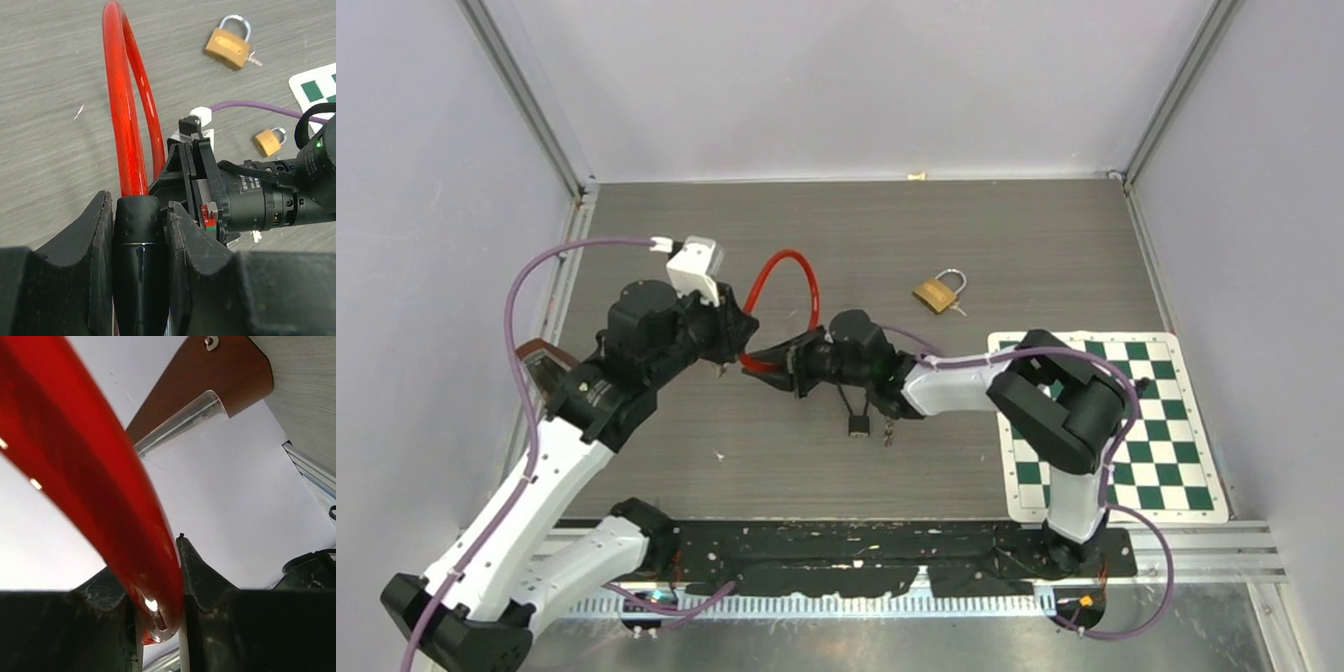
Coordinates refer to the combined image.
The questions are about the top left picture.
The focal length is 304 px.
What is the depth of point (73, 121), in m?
0.411
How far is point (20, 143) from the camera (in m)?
0.387
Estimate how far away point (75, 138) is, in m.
0.406
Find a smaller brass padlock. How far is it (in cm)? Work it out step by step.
Position in the image: (271, 141)
Edge pixels: (265, 130), (277, 151)
Size in pixels = √((277 - 265)² + (151 - 130)²) = 24 px
True size ≈ 3.7 cm
Distance = focal length × true size / size in pixels = 304 × 3.7 / 24 = 46.9 cm
